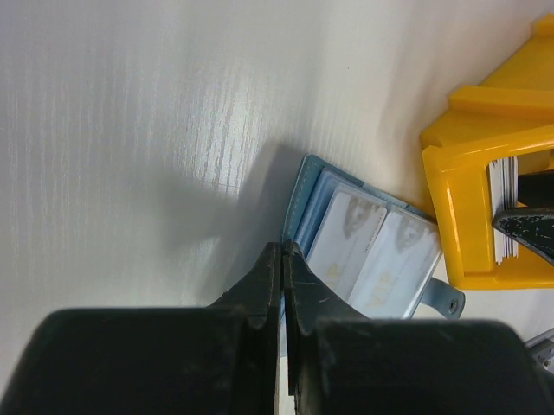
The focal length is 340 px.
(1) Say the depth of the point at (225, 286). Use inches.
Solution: 6.5
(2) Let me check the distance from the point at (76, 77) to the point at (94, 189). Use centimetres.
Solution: 3.8
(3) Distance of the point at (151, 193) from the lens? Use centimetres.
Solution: 13.2
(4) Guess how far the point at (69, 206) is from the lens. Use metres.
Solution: 0.118
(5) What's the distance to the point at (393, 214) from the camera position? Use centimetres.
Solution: 19.0
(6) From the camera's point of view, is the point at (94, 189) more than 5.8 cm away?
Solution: Yes
